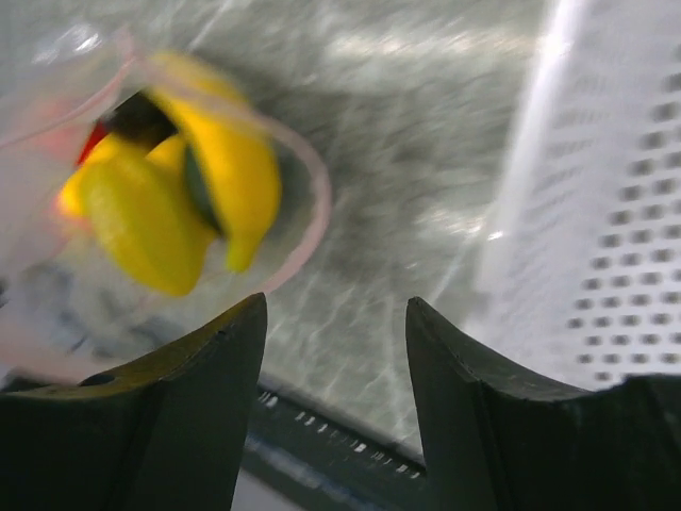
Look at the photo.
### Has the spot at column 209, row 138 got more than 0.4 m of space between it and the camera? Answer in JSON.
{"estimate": false}

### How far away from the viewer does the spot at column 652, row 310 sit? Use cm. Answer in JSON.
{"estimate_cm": 19.8}

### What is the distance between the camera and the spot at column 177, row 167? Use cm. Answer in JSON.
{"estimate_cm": 27.6}

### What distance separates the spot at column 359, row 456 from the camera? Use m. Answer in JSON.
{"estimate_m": 0.349}

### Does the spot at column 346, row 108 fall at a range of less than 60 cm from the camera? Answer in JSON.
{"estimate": true}

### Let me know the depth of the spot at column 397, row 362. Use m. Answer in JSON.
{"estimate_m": 0.299}

